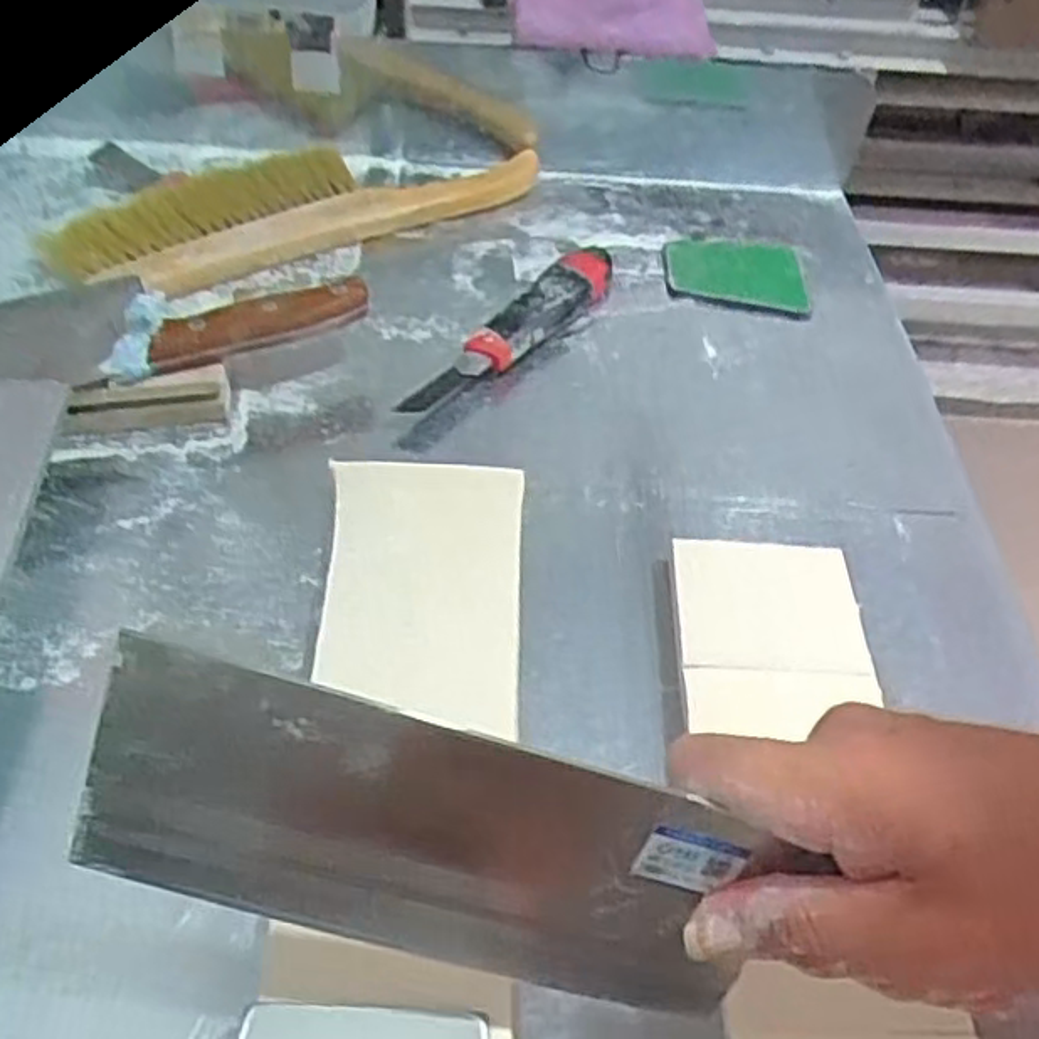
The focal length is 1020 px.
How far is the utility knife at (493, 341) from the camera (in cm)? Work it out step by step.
Edge pixels: (409, 412), (607, 250)
Actual size across the view ≈ 15.7 cm
Size in pixels = √((607 - 409)² + (412 - 250)²) = 256 px
Depth = focal length · actual size / size in pixels = 1020 · 15.7 / 256 = 62.6 cm
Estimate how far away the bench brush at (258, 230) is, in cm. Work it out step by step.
Edge pixels: (70, 282), (527, 153)
Actual size across the view ≈ 33.1 cm
Size in pixels = √((527 - 70)² + (282 - 153)²) = 475 px
Depth = focal length · actual size / size in pixels = 1020 · 33.1 / 475 = 71.1 cm
